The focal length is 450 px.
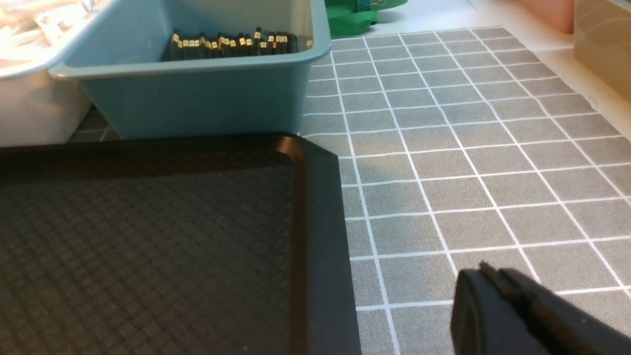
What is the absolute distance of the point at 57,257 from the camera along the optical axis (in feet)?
1.051

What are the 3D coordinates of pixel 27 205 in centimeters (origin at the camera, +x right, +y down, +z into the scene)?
(-24.2, 1.6, 36.6)

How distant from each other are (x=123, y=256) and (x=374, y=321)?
0.182m

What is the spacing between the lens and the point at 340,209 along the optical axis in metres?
0.303

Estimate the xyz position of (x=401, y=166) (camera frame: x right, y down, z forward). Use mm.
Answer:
(67, -17, 393)

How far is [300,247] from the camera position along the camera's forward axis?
0.310 meters

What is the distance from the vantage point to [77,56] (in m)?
0.376

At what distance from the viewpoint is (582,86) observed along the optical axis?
486mm

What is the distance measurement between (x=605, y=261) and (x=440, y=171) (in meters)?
0.136

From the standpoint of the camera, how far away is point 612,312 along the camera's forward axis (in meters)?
0.273

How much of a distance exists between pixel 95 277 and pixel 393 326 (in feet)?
0.659

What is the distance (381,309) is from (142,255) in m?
0.172

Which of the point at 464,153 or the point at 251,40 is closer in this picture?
the point at 464,153

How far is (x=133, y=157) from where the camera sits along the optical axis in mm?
409

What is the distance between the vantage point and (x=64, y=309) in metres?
0.285

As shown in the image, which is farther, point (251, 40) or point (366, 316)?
point (251, 40)

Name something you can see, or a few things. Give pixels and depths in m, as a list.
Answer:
- grey table (468, 148): 0.408 m
- teal bin (197, 98): 0.379 m
